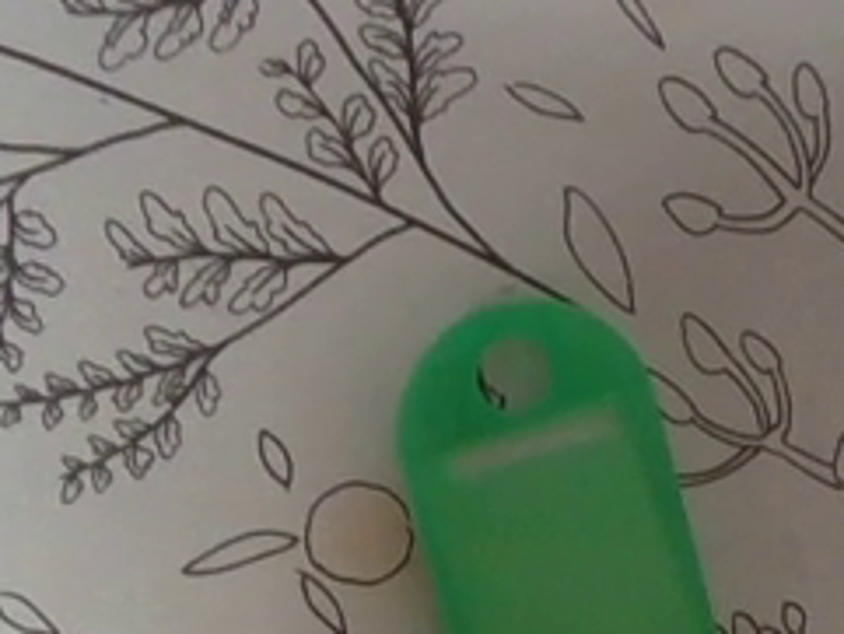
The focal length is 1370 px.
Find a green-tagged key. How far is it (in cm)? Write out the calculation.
Pixel: (548, 509)
Edges: (446, 618), (696, 550)
Span in the image = √((696 − 446)² + (618 − 550)²) = 259 px
Real span ≈ 2.2 cm
Depth = focal length × real span / span in the image = 1370 × 2.2 / 259 = 11.6 cm
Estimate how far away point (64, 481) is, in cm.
11.1
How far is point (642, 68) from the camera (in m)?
0.116
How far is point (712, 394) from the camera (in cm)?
11.9
